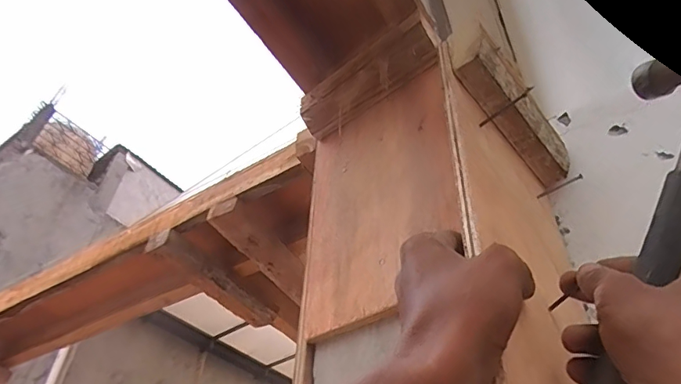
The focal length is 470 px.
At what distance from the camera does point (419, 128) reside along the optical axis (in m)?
0.47

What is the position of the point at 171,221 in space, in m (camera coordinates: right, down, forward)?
(-0.303, 0.053, 0.850)

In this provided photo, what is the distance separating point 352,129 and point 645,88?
30.4 centimetres

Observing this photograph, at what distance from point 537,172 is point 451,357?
330mm

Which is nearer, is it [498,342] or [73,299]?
[498,342]

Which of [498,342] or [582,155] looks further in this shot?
[582,155]

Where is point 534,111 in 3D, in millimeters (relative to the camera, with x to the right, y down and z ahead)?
(191, -79, 467)

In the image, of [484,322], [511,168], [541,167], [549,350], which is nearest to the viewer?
[484,322]

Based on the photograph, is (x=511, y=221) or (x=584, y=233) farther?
(x=584, y=233)

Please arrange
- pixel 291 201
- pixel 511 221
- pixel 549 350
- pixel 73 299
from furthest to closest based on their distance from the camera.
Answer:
pixel 73 299
pixel 291 201
pixel 511 221
pixel 549 350

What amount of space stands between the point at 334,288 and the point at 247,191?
1.232ft

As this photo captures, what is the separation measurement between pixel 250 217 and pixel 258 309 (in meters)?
0.27

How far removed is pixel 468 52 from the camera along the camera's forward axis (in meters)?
0.42

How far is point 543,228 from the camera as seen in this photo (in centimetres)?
41.1

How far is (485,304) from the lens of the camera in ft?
0.73

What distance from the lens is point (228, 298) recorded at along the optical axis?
3.065 ft

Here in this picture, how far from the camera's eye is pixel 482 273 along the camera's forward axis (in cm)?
23.4

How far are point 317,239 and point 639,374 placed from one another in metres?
0.32

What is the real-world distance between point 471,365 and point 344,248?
244mm

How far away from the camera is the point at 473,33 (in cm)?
42.7

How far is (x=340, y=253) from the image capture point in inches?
17.67

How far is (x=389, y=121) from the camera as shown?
0.52 m

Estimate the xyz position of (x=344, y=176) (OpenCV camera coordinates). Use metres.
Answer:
(0.005, -0.017, 0.521)
